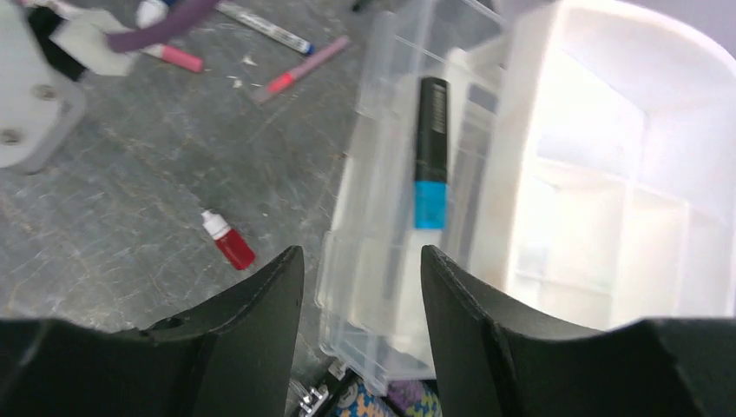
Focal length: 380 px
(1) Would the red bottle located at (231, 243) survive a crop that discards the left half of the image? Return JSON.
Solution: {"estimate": "no"}
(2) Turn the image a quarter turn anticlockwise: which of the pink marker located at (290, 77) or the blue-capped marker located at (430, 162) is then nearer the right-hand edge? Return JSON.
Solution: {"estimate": "the blue-capped marker"}
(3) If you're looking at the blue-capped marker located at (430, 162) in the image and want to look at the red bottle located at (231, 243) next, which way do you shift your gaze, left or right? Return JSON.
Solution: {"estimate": "left"}
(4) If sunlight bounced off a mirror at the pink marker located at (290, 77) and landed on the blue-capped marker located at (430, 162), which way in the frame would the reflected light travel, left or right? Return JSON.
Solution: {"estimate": "right"}
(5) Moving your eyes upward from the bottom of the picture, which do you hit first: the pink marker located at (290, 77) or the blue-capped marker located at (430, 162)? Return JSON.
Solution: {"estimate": "the blue-capped marker"}
